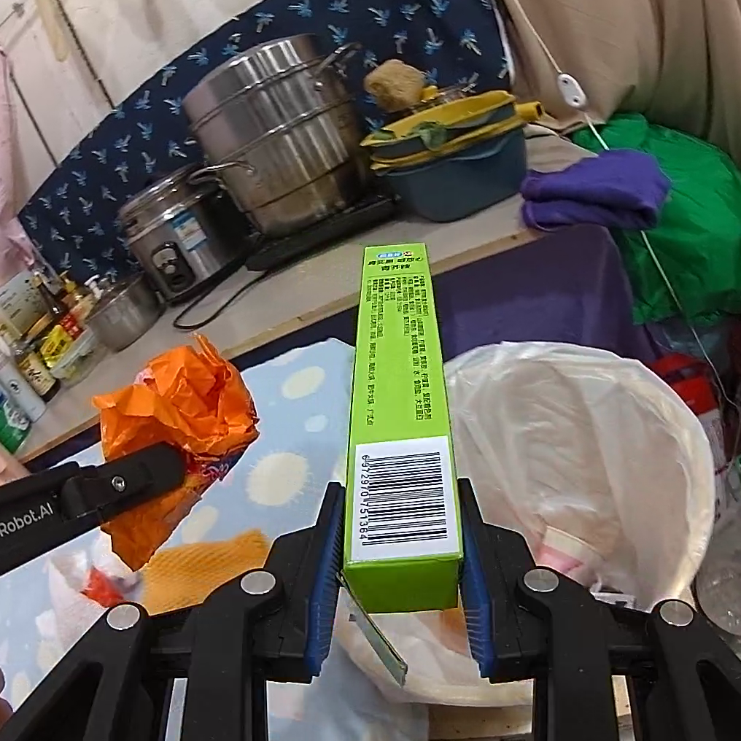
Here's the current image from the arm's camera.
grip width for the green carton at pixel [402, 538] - 2.6 cm
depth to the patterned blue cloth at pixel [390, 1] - 71.0 cm
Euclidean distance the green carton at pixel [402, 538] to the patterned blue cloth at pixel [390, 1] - 105.5 cm
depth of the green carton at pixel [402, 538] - 9.6 cm
